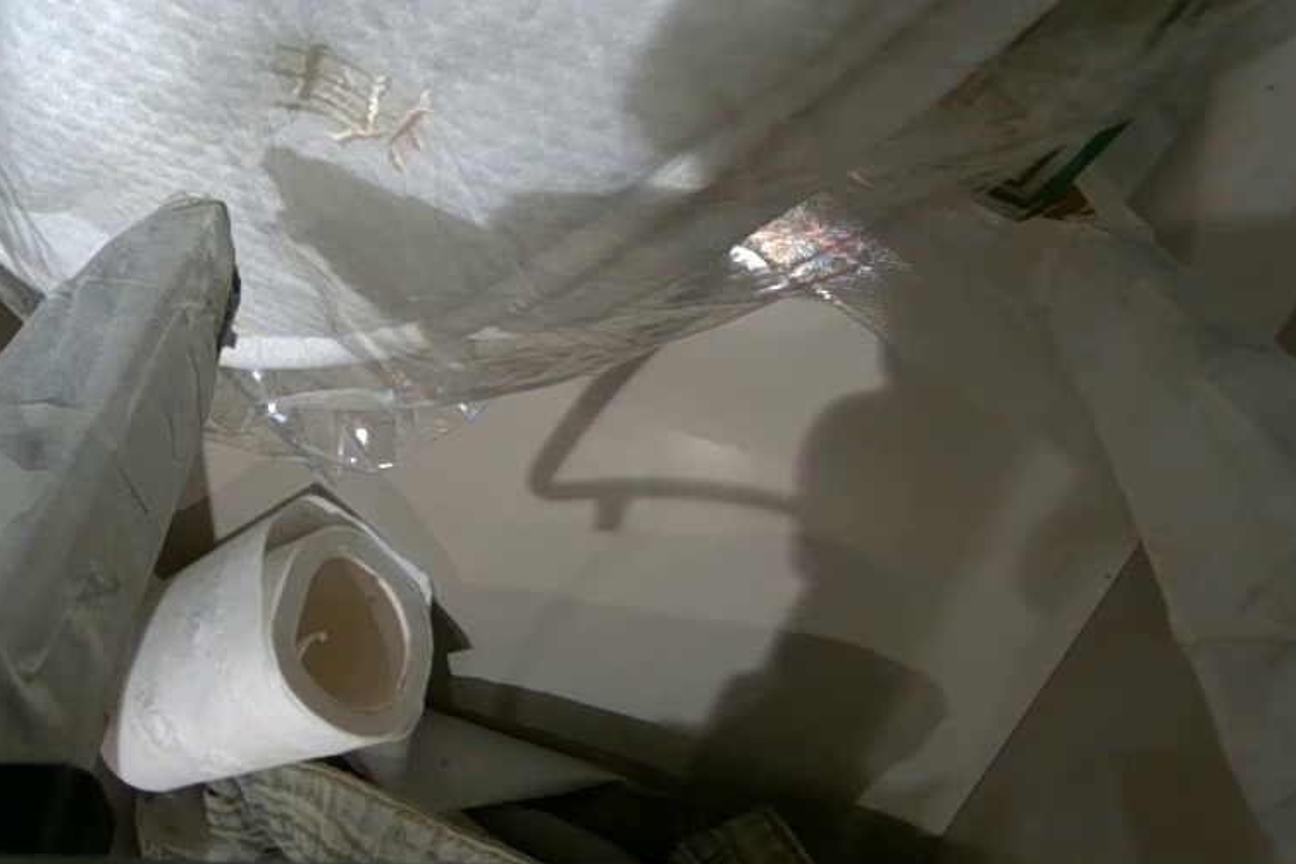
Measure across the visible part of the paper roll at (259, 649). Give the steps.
True span ≈ 6.5 cm
Edges: (234, 534), (285, 766)
Span in pixels = √((285 - 234)² + (766 - 534)²) = 238 px
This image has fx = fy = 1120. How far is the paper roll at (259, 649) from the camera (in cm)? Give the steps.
Depth = focal length · true span / span in pixels = 1120 · 6.5 / 238 = 30.6 cm
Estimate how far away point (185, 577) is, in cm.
32.6
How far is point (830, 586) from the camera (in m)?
0.275
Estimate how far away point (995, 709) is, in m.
0.282
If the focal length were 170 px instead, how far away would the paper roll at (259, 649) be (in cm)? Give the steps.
Depth = focal length · true span / span in pixels = 170 · 6.5 / 238 = 4.6 cm
